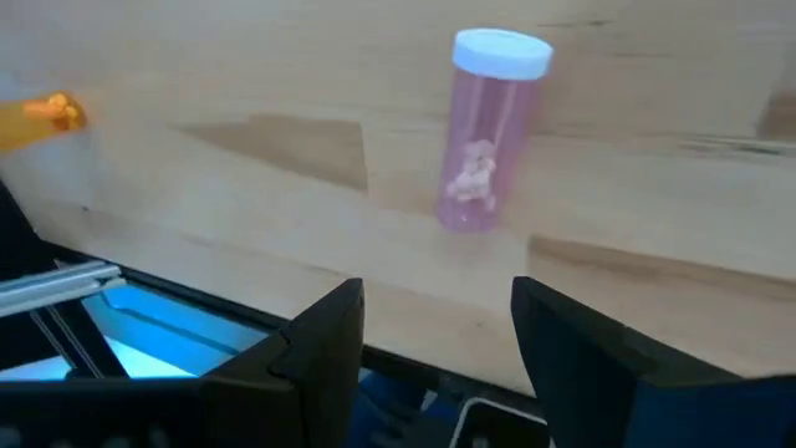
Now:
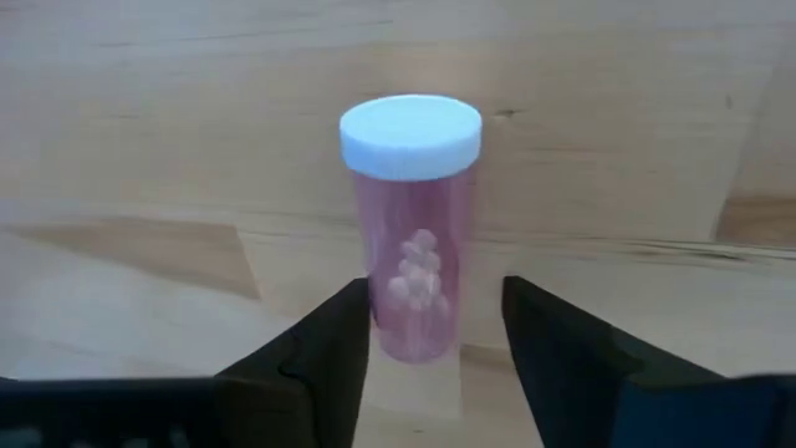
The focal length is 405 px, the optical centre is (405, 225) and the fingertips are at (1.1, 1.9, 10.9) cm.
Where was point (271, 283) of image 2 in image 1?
[380, 175]
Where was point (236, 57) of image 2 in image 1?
out of view
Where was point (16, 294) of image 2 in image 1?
[166, 187]
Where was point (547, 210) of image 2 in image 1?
[616, 107]
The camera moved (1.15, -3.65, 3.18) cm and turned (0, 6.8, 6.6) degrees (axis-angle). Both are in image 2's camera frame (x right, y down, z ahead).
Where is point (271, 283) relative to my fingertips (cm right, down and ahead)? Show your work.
Same point in image 1: (380, 175)
Lens distortion: small
Corrected for the turn = (380, 175) rotated by (0, -6.8, -6.6) degrees = (326, 180)
Disparity in y = 180 - 283 = -103 px
Pixels from centre = 180 - 225 = -45 px
Depth = (focal length * move down - pixels from centre * move ahead) / disparity = (405 * (-3.65) - (-45) * 3.18) / (-103) = (-1478.25 - (-143.1)) / (-103) = -1335.15 / (-103) = 13.0 cm
Right of the camera = (x - centre x) * depth / focal length = (271 - 405) * 13.0 / 405 = -4.3 cm
Down from the camera = (y - centre y) * depth / focal length = (283 - 225) * 13.0 / 405 = 1.9 cm
From the fingertips = (right, down, depth) - fingertips = (-4.3, 1.9, 13.0) - (1.1, 1.9, 10.9) = (-5.4, 0.0, 2.1) cm
If I closed now, would that point be between the fingertips? no
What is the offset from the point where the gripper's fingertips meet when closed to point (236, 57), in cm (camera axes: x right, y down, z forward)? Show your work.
Same point in image 1: out of view, so can't triangulate
Estimated depth ≈ 9.2 cm
Right of the camera = (x - centre x) * depth / focal length = (236 - 405) * 9.2 / 405 = -3.8 cm
Down from the camera = (y - centre y) * depth / focal length = (57 - 225) * 9.2 / 405 = -3.8 cm
From the fingertips = (right, down, depth) - fingertips = (-3.8, -3.8, 9.2) - (1.1, 1.9, 10.9) = (-4.9, -5.7, -1.7) cm
If I closed now, would that point be between the fingertips? no
